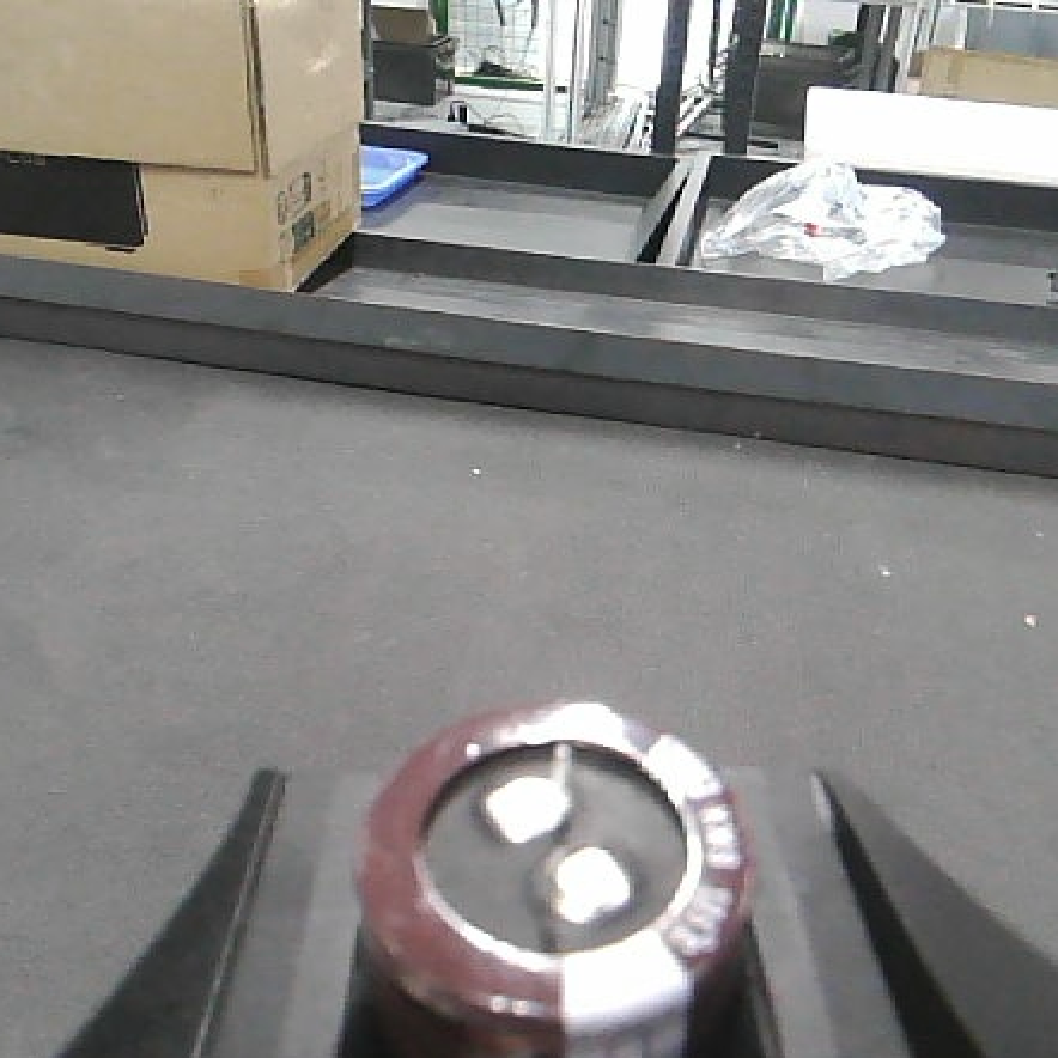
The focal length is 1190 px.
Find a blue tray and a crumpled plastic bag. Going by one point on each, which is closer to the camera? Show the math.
Blue tray: pixel (391, 173), depth ≈ 182.0 cm
Crumpled plastic bag: pixel (822, 216), depth ≈ 151.6 cm
Depths: 151.6 < 182.0
Answer: crumpled plastic bag
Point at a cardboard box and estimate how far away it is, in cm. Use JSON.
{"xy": [44, 108], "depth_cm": 94.9}
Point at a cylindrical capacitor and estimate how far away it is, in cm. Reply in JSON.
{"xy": [558, 922], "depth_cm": 8.4}
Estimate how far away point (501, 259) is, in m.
1.247
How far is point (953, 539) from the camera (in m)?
0.850
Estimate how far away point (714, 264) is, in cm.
149.2
